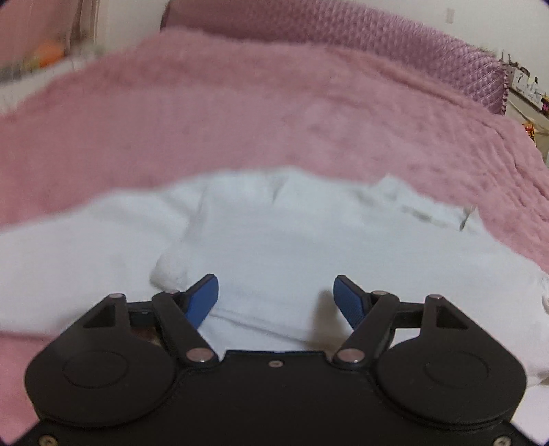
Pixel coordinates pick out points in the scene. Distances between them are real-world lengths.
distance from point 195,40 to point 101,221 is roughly 43.6 inches
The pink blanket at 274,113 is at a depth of 20.6 inches.
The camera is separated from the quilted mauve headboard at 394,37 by 36.3 inches.
